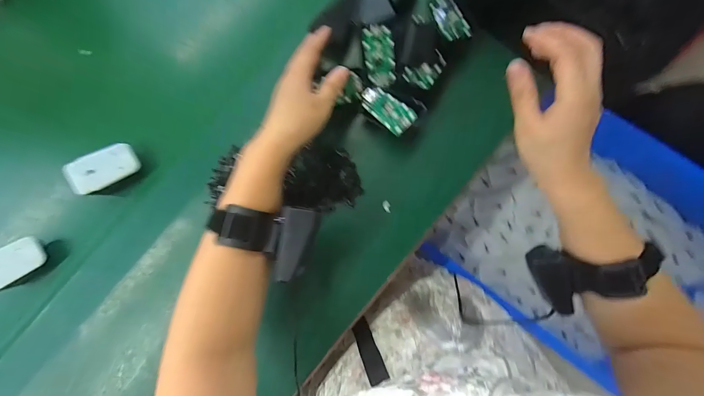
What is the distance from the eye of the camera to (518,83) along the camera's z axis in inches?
10.55

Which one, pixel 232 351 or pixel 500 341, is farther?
pixel 500 341

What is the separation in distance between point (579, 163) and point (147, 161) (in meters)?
0.478

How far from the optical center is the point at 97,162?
0.361 m

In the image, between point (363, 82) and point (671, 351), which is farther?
point (363, 82)

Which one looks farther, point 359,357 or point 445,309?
point 445,309

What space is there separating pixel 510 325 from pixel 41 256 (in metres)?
0.594

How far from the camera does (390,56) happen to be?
1.168 ft

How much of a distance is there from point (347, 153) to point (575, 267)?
0.264 metres

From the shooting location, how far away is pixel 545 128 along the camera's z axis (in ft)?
0.856

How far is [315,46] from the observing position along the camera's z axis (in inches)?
12.19

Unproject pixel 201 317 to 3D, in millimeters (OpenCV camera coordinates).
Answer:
(-121, 97, 244)

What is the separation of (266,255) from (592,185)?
30.1 centimetres

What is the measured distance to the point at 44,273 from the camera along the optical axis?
0.377 m

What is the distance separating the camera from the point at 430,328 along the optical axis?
36.3cm

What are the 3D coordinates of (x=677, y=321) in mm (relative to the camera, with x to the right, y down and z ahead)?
(278, 105, 258)

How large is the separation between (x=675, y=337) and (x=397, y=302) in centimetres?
26.8

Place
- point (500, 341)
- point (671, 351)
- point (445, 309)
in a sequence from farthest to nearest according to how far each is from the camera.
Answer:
point (445, 309)
point (500, 341)
point (671, 351)

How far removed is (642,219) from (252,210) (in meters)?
0.725

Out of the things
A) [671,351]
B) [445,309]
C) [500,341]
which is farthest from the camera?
[445,309]

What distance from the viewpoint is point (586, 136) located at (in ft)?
0.835

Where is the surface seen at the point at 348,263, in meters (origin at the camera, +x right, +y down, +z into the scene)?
(-0.004, 0.079, 0.364)

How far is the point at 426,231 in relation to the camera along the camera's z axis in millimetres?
359
